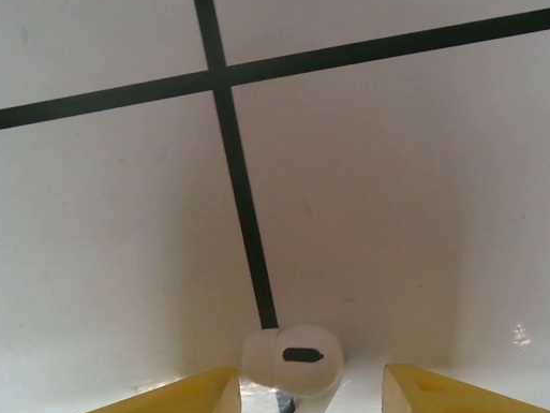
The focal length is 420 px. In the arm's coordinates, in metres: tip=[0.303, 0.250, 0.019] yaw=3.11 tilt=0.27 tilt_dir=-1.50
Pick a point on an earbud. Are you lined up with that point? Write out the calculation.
Earbud: pixel (296, 360)
Going straight down, the gripper lands at: (311, 388)
Error right in the picture: about -0.003 m
Error up in the picture: about 0.006 m
Picture right, in the arm's axes = (cos(yaw), sin(yaw)) = (cos(3.11), sin(3.11)) = (-1.000, 0.032)
Picture up, in the arm's axes = (-sin(yaw), cos(yaw)) = (-0.032, -1.000)
Move = error right * picture right + error up * picture up = -0.003 * (-1.000, 0.032) + 0.006 * (-0.032, -1.000) = (0.003, -0.006) m
Goal = tip + move = (0.303, 0.250) + (0.003, -0.006) = (0.306, 0.244) m
Length of the move = sqrt(0.003^2 + (-0.006)^2) = 0.007 m
Lined up (within 0.02 m)? 0.007 < 0.02, so yes
